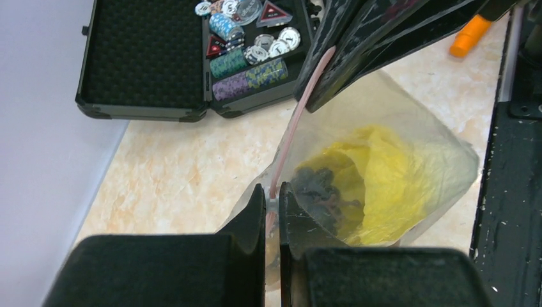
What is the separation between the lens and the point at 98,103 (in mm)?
464

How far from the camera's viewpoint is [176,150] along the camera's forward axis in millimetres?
577

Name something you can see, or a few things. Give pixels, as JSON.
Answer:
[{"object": "zipper", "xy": [291, 137]}, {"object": "bag", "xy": [441, 160]}]

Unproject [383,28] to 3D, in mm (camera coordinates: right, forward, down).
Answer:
(35, 89, -41)

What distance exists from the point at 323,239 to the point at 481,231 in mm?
363

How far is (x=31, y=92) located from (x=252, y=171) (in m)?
0.449

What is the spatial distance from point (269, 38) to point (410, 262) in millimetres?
517

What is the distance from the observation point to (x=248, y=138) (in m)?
0.517

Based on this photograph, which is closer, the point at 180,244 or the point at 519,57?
the point at 180,244

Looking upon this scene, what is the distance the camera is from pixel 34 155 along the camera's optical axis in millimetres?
541

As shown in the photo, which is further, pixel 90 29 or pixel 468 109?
pixel 90 29

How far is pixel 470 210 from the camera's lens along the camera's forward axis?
1.152ft

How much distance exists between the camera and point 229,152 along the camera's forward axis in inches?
20.58

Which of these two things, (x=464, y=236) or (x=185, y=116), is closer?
(x=464, y=236)

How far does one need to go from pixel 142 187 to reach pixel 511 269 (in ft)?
2.017

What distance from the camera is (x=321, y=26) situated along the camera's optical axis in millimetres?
104

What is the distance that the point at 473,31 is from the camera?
399mm

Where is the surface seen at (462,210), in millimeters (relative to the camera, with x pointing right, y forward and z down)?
(242, 354, 74)
